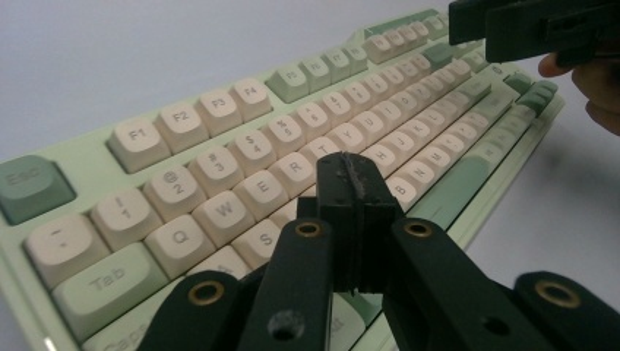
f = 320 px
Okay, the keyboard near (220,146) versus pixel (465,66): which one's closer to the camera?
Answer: keyboard near (220,146)
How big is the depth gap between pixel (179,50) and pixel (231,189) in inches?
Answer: 3.9
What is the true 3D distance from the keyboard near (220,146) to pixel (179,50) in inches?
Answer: 5.3
